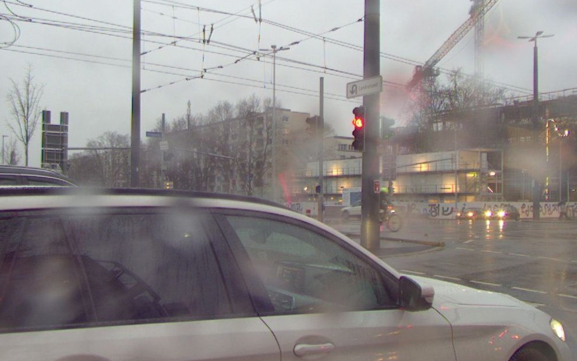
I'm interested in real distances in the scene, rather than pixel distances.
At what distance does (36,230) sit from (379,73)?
1355 cm

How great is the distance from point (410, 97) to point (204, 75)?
1048 cm

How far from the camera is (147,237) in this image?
222 cm

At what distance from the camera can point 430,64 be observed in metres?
15.0

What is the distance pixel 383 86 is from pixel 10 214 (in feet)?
45.0

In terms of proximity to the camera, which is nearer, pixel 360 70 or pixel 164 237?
pixel 164 237

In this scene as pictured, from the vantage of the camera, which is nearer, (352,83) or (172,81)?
(352,83)

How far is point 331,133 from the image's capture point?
1560 cm

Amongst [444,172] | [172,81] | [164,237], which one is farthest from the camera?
[444,172]

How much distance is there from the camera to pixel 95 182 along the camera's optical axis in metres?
2.47

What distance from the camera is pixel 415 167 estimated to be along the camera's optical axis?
8384cm

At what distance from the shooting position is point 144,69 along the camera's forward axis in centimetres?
2226

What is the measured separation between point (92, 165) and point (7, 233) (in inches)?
16.7

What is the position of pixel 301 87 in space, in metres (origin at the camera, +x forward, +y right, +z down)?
(15.65, 0.30, -2.39)

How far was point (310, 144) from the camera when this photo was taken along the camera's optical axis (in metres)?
15.6

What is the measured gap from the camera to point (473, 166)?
7662cm

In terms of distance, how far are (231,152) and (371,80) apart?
3907 centimetres

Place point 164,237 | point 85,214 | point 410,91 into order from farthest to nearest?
point 410,91
point 164,237
point 85,214

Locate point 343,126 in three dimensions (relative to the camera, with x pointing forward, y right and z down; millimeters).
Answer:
(15601, 1393, -1367)

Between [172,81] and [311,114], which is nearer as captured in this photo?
[311,114]

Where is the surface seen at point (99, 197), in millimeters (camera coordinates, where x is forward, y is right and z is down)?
(2102, -719, 61)

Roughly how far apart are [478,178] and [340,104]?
2697 inches

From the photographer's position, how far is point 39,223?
6.38 ft
